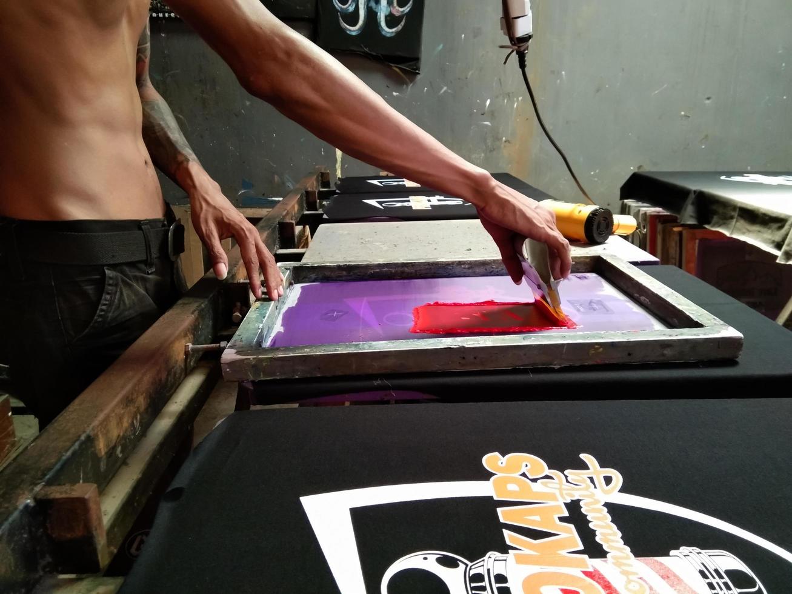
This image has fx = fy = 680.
What's the distance to the yellow heat gun located at (588, 222) from the camera position in inches? Answer: 52.9
Jaw opening for the yellow heat gun located at (588, 222) in inches? Answer: 3.1
what length is the screen printing frame located at (482, 350)
I need it in inches. Answer: 24.2
